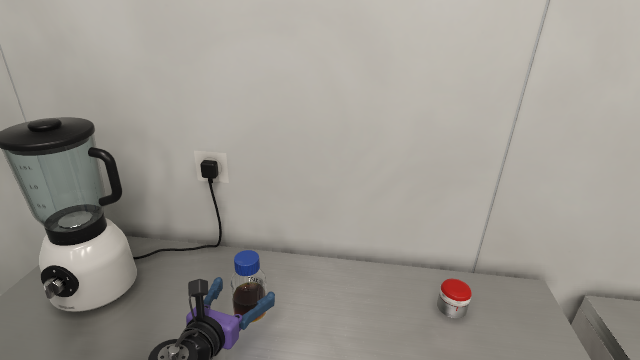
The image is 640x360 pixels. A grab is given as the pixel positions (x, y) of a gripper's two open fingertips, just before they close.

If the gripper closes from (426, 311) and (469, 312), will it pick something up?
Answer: No

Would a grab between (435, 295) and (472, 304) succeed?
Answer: Yes

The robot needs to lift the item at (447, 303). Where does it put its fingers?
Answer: [[434, 292], [474, 305]]

